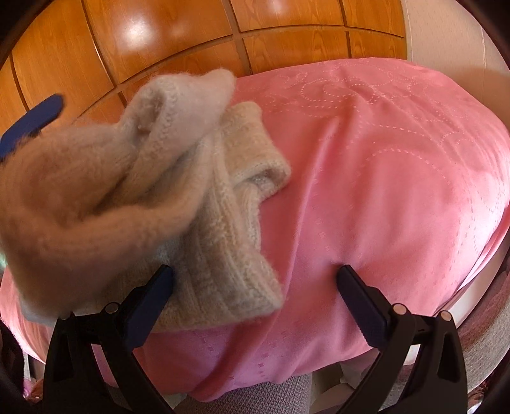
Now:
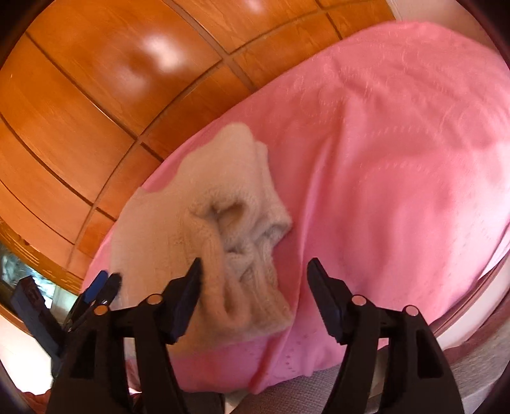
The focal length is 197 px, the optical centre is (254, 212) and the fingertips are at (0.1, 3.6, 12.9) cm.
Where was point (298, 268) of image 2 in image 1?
[295, 230]
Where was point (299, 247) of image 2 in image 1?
[300, 203]
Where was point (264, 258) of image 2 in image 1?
[248, 208]
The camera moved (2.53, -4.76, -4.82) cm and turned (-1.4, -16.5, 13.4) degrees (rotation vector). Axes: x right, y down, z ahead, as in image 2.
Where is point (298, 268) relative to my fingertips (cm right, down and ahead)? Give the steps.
Match in image 1: (295, 230)
Lens distortion: small
With the camera's turn undone = (295, 230) rotated by (1.4, 16.5, -13.4) degrees = (362, 209)
Disparity in x = 362 - 298 = 64 px
Pixels from centre = 362 - 254 = 108 px
Depth = (focal length × move right - pixels from centre × move ahead) / disparity = (197 × 2.53 - 108 × (-4.82)) / 64 = (498.41 - (-520.56)) / 64 = 1018.97 / 64 = 15.9 cm
Right of the camera ≈ 3.7 cm
Down from the camera ≈ 4.8 cm
From the fingertips = (right, down, depth) - fingertips = (3.7, 4.8, 15.9) - (0.1, 3.6, 12.9) = (3.6, 1.2, 3.0) cm
Is that point where the fingertips would close? no
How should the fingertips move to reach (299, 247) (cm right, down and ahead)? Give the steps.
Match in image 1: (300, 203)
Lens distortion: small
With the camera's turn undone = (300, 203) rotated by (1.4, 16.5, -13.4) degrees = (361, 178)
Disparity in y = 178 - 247 = -69 px
Pixels from centre = 178 - 212 = -34 px
Depth = (focal length × move down - pixels from centre × move ahead) / disparity = (197 × (-4.76) - (-34) × (-4.82)) / (-69) = (-937.72 - 163.88) / (-69) = -1101.6 / (-69) = 16.0 cm
Right of the camera ≈ 3.8 cm
Down from the camera ≈ 2.9 cm
From the fingertips = (right, down, depth) - fingertips = (3.8, 2.9, 16.0) - (0.1, 3.6, 12.9) = (3.7, -0.7, 3.1) cm
Is that point where the fingertips would close? no
